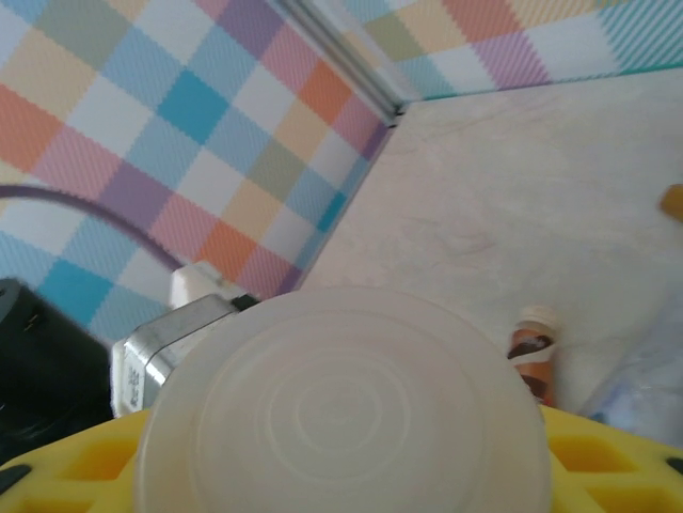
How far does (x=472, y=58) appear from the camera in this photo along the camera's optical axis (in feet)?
2.004

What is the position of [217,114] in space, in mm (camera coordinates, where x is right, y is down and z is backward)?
(-197, -236, -690)

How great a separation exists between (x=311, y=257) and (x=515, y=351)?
52.8 centimetres

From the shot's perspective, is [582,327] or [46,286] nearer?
[582,327]

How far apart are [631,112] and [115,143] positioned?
2.197 ft

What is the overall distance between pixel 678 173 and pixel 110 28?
71.2cm

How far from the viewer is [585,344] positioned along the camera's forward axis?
0.367 m

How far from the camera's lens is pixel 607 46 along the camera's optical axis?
18.65 inches

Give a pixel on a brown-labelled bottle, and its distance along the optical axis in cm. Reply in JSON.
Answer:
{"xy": [530, 346], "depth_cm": 36.1}

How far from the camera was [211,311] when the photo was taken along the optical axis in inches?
6.05

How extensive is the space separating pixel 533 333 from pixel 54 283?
25.47 inches

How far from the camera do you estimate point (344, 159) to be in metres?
0.834

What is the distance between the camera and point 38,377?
0.184m

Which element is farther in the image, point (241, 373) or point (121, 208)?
point (121, 208)

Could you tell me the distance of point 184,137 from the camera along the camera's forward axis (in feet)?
2.200

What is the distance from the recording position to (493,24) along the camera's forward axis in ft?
1.752

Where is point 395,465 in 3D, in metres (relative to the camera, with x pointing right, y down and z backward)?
(0.007, 0.025, -0.050)
